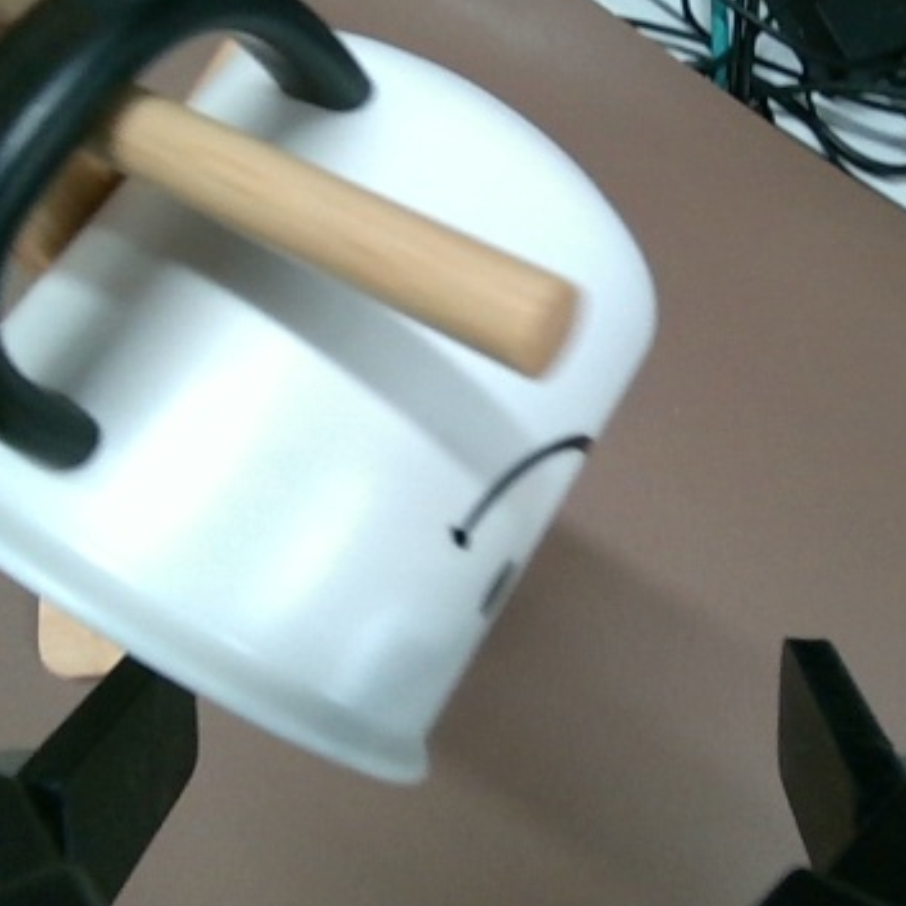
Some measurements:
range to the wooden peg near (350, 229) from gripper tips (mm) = 101
